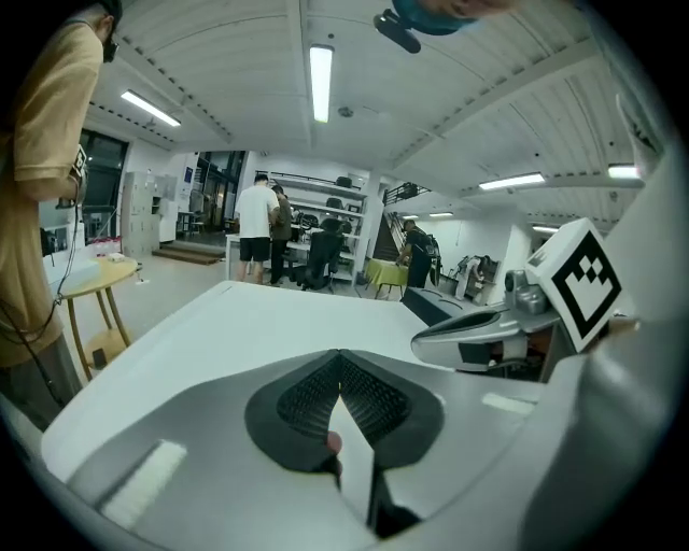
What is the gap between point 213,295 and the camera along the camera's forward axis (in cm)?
36.4

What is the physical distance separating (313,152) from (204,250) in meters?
3.37

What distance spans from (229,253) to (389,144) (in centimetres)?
341.0

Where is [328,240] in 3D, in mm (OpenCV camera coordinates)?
(-118, -380, 1795)

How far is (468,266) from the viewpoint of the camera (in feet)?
12.07

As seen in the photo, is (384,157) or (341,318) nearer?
(341,318)

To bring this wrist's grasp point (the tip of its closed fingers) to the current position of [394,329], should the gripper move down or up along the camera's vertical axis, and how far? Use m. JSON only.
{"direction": "down", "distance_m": 0.096}

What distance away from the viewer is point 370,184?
3.37 meters

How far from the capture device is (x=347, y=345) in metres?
0.32

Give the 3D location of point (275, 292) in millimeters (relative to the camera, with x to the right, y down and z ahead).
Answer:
(-199, 56, 480)

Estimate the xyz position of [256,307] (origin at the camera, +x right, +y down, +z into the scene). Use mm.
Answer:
(-206, 83, 376)

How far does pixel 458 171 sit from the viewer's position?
8.826 feet

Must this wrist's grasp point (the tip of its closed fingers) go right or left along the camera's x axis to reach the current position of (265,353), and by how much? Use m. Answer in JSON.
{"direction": "left", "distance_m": 0.133}

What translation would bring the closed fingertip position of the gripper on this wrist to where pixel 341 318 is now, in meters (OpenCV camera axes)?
(-0.002, 0.063, 0.311)

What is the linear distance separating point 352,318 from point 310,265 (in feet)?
4.81

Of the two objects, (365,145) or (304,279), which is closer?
(304,279)

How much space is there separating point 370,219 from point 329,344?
345.1 centimetres

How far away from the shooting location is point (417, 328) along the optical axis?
0.43m

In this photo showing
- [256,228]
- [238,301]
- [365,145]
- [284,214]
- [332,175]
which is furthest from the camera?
[332,175]

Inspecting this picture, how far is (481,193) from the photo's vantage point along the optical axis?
113.93 inches

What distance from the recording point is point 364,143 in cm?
273.0

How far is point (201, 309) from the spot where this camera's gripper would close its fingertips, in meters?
0.36

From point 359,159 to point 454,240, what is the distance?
4198mm

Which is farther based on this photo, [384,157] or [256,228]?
[384,157]

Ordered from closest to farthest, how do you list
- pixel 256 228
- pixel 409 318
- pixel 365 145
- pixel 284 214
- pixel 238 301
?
1. pixel 238 301
2. pixel 409 318
3. pixel 256 228
4. pixel 284 214
5. pixel 365 145

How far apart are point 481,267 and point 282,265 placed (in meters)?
4.92

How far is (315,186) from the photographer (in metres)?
2.90
